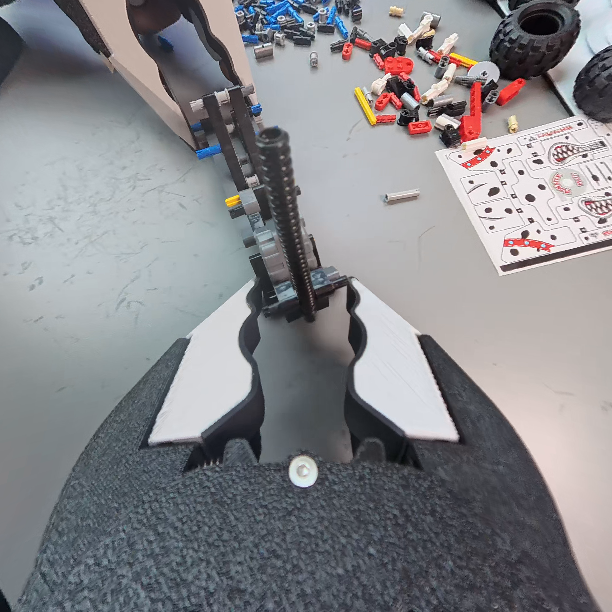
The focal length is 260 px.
Question: Give me the direct distance from the spot at pixel (x=413, y=13) to the spot at pixel (x=157, y=121).
A) 573mm B) 172mm C) 384mm D) 257mm
Answer: D)

Question: From the camera's point of view, which is nearer: the spot at pixel (x=354, y=292) or the spot at pixel (x=183, y=474)?
A) the spot at pixel (x=183, y=474) B) the spot at pixel (x=354, y=292)
Answer: A)

Question: Please tell me the depth of the spot at pixel (x=143, y=91) as seen from the camera.
A) 172mm B) 328mm
Answer: A)

Question: Compute the depth of the spot at pixel (x=157, y=121) in camera coordinates.
A) 104mm B) 214mm
Answer: B)

Question: In terms of distance to the camera, which is greater: the spot at pixel (x=205, y=413) or the spot at pixel (x=413, y=13)?
A) the spot at pixel (x=205, y=413) B) the spot at pixel (x=413, y=13)
Answer: B)

